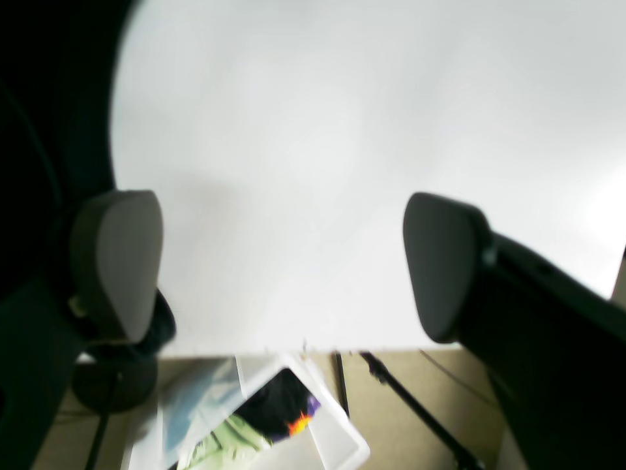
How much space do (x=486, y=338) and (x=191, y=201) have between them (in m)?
0.172

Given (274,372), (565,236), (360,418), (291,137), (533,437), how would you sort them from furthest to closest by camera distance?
(360,418) > (274,372) > (565,236) > (291,137) > (533,437)

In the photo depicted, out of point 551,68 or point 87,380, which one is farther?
point 87,380

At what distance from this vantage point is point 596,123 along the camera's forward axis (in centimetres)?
31.1

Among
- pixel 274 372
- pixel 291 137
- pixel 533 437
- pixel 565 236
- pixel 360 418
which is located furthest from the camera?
pixel 360 418

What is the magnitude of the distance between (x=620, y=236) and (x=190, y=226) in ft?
1.271

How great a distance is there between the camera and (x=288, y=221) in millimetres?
229

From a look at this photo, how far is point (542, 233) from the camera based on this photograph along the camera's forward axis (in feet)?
1.042

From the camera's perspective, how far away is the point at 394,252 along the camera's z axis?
0.264 m

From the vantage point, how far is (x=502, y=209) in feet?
0.966

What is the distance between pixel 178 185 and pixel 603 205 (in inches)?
14.20

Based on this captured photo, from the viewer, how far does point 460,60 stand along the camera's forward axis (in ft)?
0.817

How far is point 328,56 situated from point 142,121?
0.377ft

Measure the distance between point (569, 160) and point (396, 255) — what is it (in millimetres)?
172

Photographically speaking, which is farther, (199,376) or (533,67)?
(199,376)

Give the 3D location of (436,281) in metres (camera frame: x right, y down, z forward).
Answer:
(0.028, 0.011, 0.086)

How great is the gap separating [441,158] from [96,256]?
0.800 ft

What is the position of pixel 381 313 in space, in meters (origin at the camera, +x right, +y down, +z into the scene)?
(0.048, 0.057, 0.266)

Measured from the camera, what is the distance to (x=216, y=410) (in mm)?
852

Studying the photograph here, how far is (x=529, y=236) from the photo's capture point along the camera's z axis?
0.312 meters

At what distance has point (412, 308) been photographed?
0.906 ft

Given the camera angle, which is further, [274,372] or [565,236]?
[274,372]

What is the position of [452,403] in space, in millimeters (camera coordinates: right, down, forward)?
(512, 625, 1380)
